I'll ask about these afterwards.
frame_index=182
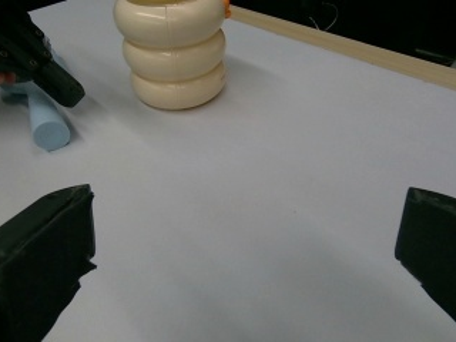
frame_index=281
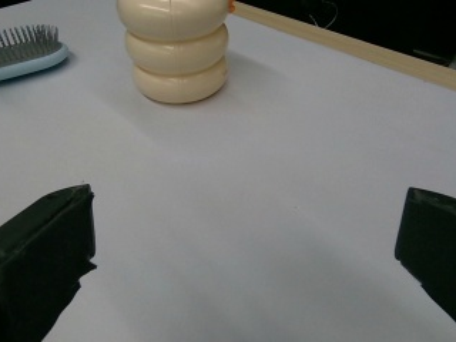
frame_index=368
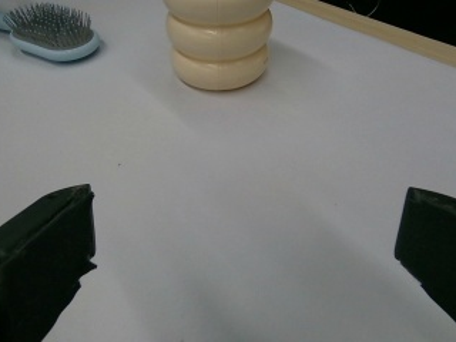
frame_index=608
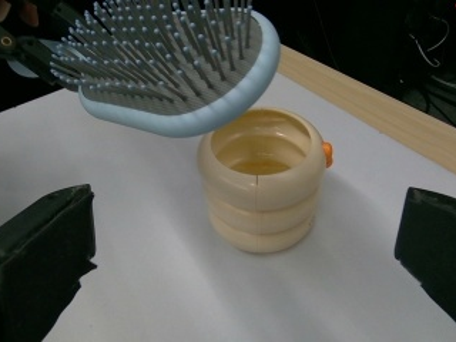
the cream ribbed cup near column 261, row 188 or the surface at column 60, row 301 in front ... The surface at column 60, row 301
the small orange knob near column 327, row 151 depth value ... 241mm
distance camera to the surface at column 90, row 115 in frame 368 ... 289mm
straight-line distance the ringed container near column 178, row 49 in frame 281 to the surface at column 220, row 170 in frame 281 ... 113mm
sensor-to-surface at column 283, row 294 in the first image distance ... 186mm
